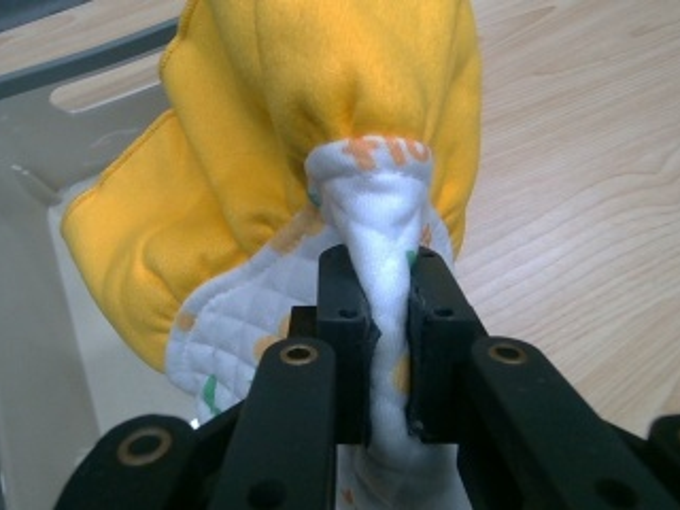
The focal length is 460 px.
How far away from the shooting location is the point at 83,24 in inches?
14.70

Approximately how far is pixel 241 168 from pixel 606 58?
0.351m

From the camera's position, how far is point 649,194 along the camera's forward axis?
313 mm

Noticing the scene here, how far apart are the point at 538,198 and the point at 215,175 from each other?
0.247 m

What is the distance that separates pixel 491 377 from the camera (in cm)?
6.7

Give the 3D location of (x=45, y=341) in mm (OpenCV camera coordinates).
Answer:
(-160, 47, 245)

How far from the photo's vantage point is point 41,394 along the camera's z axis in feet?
0.729

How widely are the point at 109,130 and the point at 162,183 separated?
0.516ft

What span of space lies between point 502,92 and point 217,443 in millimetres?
345

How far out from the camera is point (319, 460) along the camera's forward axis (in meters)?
0.053

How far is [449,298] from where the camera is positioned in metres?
0.082

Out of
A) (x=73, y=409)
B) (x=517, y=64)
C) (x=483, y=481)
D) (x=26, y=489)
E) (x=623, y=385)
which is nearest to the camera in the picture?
(x=483, y=481)

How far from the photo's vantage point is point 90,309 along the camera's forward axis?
281mm

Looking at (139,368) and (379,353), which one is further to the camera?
(139,368)

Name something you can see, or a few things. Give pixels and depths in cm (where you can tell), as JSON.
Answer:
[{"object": "white fabric", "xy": [375, 309], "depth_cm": 8.5}, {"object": "yellow cloth", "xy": [304, 117]}]

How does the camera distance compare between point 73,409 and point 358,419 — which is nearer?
point 358,419

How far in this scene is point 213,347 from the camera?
135 mm

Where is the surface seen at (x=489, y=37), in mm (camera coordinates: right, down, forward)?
(118, -172, 366)
